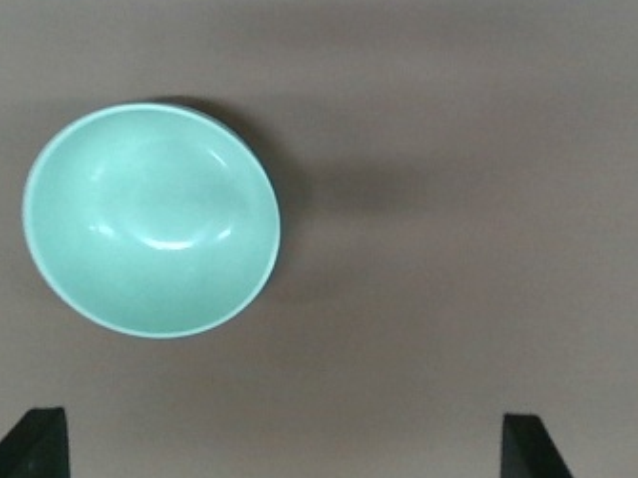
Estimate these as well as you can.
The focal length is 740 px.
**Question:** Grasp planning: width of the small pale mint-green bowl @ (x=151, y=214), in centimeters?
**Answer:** 14

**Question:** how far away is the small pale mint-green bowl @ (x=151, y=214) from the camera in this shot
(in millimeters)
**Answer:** 439

